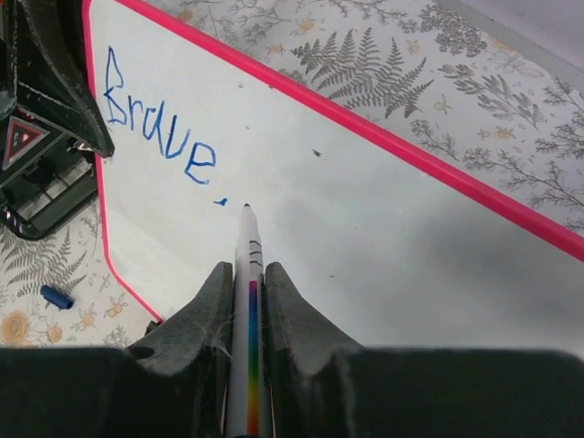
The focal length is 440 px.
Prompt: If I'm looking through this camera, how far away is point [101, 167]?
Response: The depth is 34.7 centimetres.

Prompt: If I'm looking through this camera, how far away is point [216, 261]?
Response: The depth is 30.1 centimetres.

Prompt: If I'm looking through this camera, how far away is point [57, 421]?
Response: The depth is 2.9 centimetres.

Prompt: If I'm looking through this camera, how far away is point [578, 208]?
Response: The depth is 38.5 centimetres.

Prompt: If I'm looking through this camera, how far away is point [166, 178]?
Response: The depth is 29.4 centimetres.

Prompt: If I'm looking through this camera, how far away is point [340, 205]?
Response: The depth is 21.7 centimetres.

